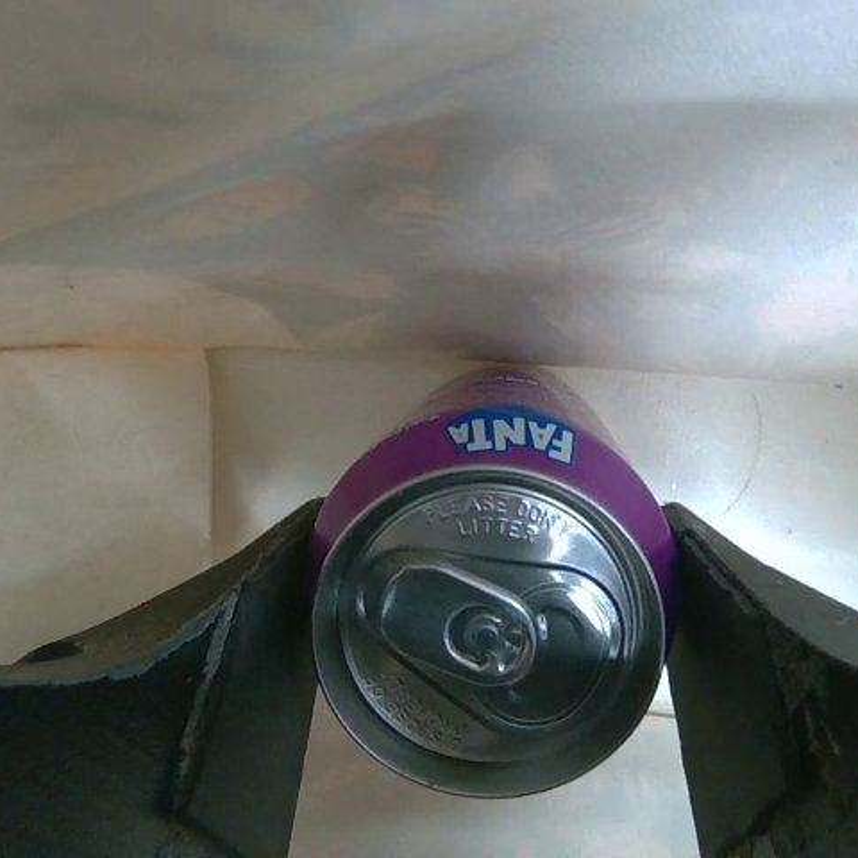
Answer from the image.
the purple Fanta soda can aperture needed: 0.061 m
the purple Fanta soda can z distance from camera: 0.102 m
